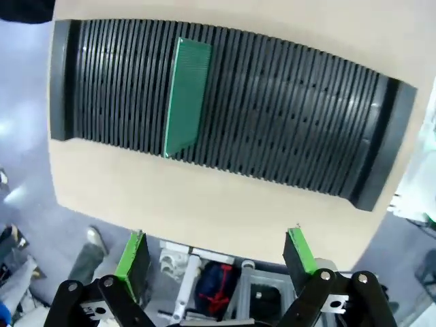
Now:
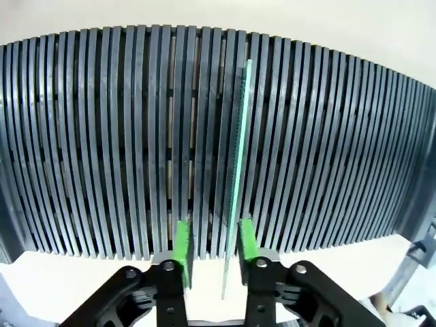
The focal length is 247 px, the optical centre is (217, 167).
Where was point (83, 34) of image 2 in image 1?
[132, 22]
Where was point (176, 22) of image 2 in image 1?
[183, 19]
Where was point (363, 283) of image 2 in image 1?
[318, 248]
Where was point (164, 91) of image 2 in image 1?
[167, 54]
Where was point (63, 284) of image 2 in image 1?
[91, 171]
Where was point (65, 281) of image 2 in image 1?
[93, 168]
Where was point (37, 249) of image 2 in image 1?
[82, 137]
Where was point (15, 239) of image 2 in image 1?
[71, 127]
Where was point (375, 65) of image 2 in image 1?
[312, 49]
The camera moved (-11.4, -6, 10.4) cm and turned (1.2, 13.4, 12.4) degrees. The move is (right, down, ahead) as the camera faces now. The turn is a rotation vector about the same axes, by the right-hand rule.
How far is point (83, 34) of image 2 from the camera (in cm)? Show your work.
In image 1: (132, 22)
Lens distortion: too large to triangulate
Depth ≈ 12.4 cm
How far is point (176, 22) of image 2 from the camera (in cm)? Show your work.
In image 1: (183, 19)
Lens distortion: too large to triangulate
Depth ≈ 15.0 cm
